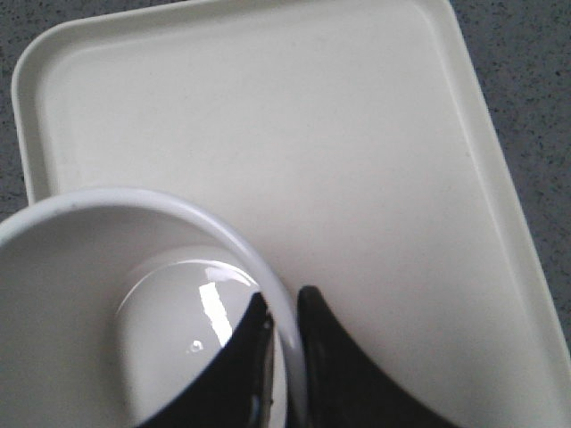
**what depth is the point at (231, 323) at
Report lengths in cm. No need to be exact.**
17

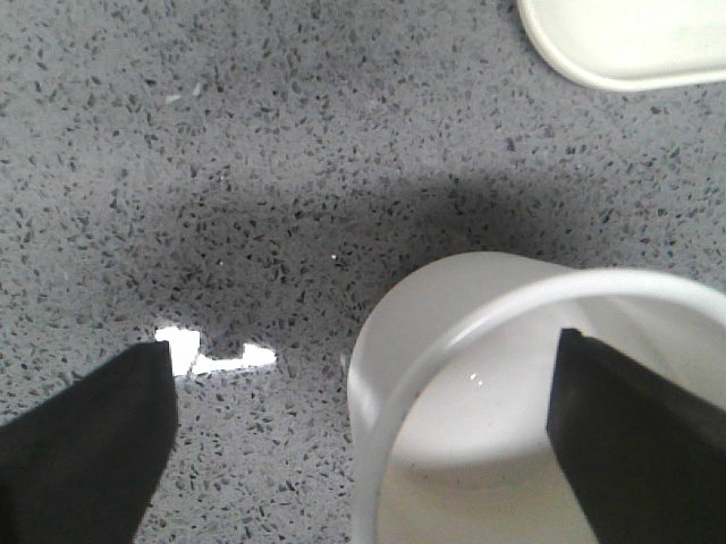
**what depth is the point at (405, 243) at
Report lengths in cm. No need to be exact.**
18

